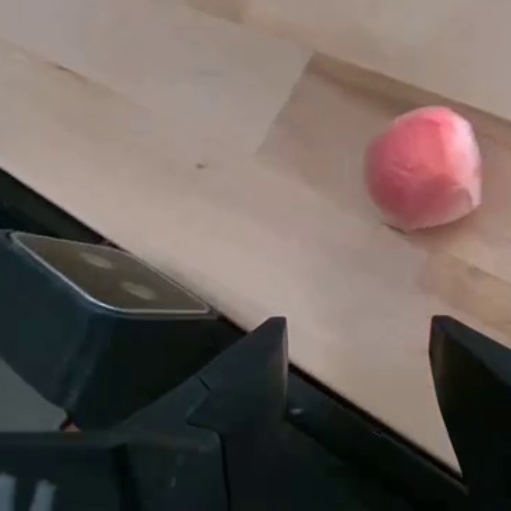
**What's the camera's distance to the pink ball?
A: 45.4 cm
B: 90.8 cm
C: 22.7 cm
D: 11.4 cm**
D

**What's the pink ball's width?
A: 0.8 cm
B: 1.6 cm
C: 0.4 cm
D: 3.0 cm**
D

